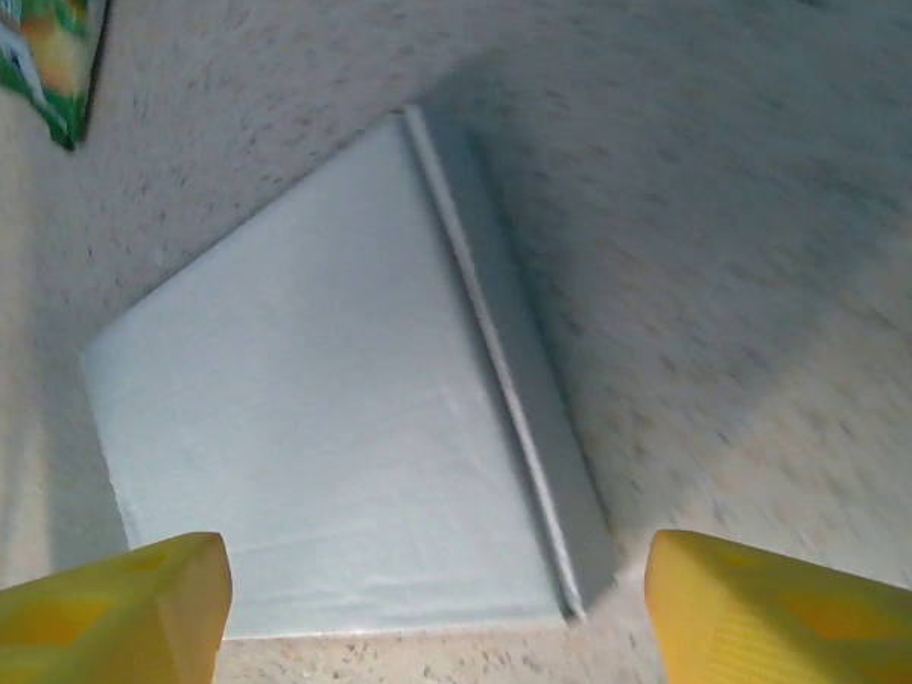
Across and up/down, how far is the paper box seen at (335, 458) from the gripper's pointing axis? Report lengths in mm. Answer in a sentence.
It's 28 mm to the left and 33 mm down in the gripper's frame.
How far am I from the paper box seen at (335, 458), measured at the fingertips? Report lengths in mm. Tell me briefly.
Estimated at 83 mm.
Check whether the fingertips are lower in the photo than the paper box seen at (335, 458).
Yes.
